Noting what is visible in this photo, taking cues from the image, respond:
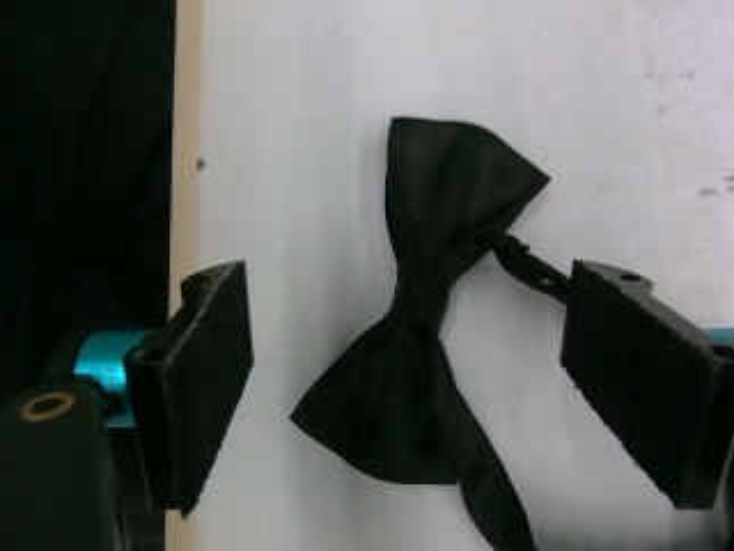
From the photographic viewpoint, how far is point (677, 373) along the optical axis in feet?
0.241

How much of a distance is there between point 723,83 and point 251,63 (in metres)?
0.146

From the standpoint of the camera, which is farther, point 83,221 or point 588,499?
point 83,221

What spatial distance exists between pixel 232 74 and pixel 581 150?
0.371ft

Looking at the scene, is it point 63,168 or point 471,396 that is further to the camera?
point 63,168

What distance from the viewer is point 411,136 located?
145mm

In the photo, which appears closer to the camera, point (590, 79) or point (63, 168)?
point (590, 79)

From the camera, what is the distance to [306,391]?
0.486 ft

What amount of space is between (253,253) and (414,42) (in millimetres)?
85

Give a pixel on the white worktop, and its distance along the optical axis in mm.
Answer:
(606, 104), 152 mm

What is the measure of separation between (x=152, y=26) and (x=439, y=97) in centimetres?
24.2

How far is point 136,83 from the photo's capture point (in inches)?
12.15

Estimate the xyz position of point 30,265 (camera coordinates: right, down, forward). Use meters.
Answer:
(-0.203, -0.006, 0.294)

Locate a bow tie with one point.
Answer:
[432, 334]

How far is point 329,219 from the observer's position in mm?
154

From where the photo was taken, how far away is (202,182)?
159mm

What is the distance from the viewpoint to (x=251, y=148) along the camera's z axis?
0.521 feet

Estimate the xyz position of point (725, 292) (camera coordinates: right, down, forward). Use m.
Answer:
(0.102, 0.005, 0.143)

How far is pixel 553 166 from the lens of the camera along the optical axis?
15.1 centimetres
